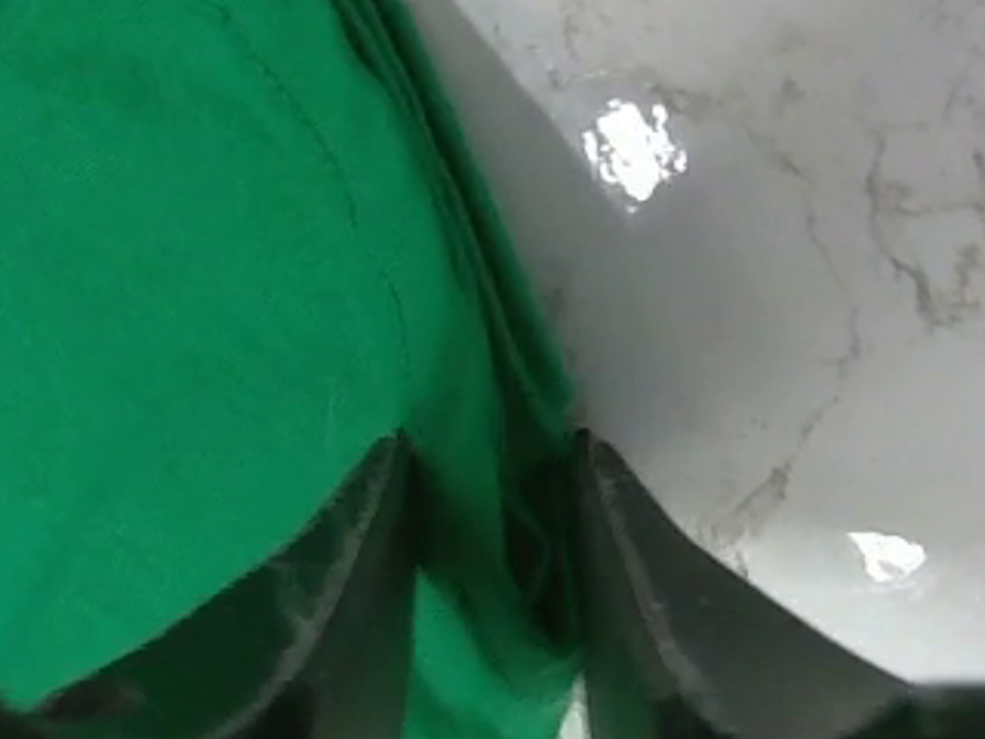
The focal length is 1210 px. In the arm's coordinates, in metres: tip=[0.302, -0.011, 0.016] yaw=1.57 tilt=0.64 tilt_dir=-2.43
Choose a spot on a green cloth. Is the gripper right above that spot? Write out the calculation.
Green cloth: pixel (10, 214)
Where the gripper would land: (492, 469)
Gap right in the image: about -0.075 m
Gap up in the image: about 0.023 m
Image right, in the arm's axes = (cos(yaw), sin(yaw)) = (cos(1.57), sin(1.57)) = (0.001, 1.000)
Image up, in the arm's axes = (-sin(yaw), cos(yaw)) = (-1.000, 0.001)
Move = gap right * image right + gap up * image up = -0.075 * (0.001, 1.000) + 0.023 * (-1.000, 0.001) = (-0.023, -0.075) m
New position = tip + move = (0.302, -0.011) + (-0.023, -0.075) = (0.279, -0.086) m
Length of the move = sqrt((-0.023)^2 + (-0.075)^2) = 0.078 m
Lined up (within 0.02 m)? 0.078 >= 0.02, so no
